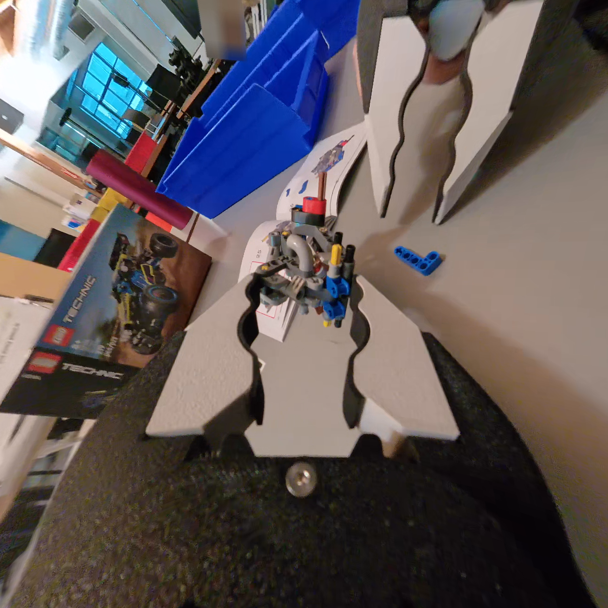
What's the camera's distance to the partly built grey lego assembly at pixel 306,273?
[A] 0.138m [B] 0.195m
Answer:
[A] 0.138m
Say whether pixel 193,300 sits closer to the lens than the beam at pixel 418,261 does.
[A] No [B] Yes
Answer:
[A] No
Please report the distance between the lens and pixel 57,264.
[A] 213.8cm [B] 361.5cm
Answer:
[A] 213.8cm
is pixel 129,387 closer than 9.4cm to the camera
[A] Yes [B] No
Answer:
[A] Yes
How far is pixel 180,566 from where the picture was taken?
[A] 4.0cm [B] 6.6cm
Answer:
[A] 4.0cm
